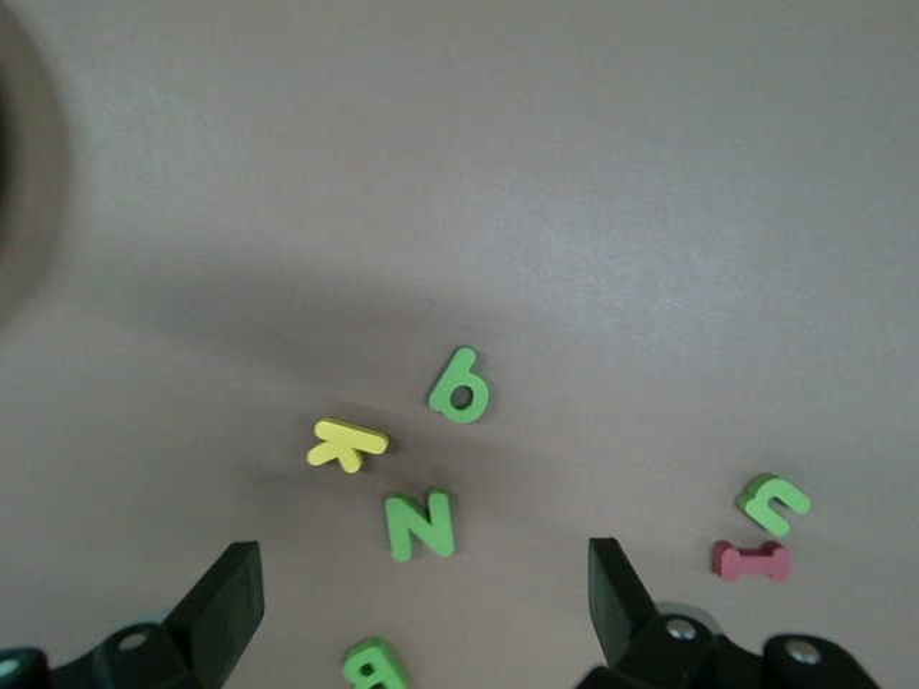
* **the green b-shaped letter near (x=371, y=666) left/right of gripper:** left
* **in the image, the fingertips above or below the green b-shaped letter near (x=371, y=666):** above
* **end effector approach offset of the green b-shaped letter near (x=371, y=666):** 10 cm
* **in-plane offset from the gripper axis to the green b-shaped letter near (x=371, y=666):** left 3 cm / down 11 cm
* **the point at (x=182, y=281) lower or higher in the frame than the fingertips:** higher
